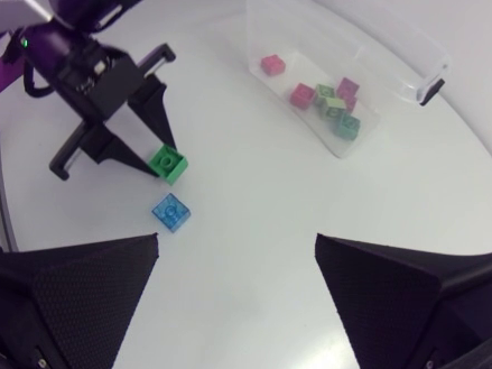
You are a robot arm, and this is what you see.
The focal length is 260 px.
Query: Test: the green brick @ [167, 162] width greater than 2 cm? True or false?
Result: True.
Query: Camera-to-green brick @ [167, 162] range?
Result: Roughly 28.0 cm.
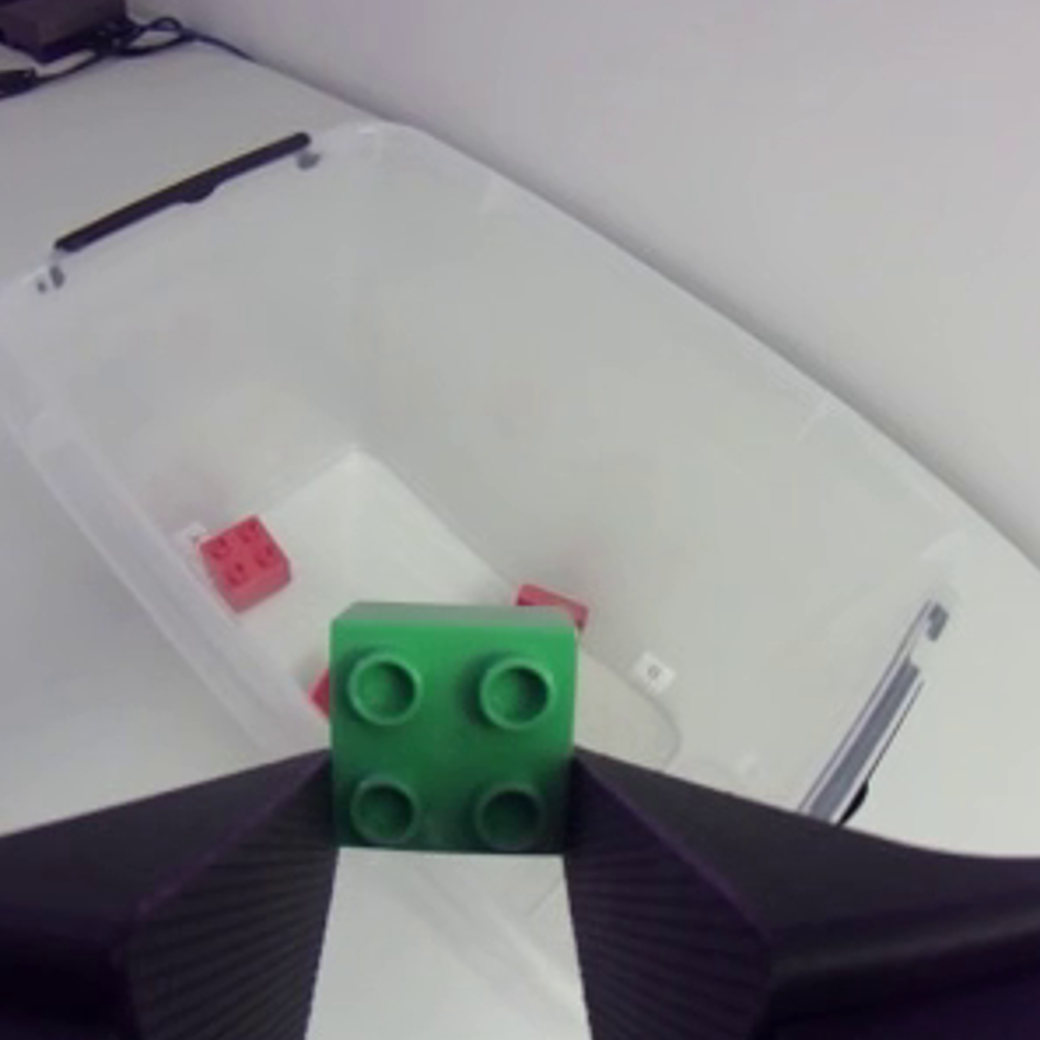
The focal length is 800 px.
Query: Camera-to-green brick @ [460, 726] range?
Result: Roughly 9.5 cm.
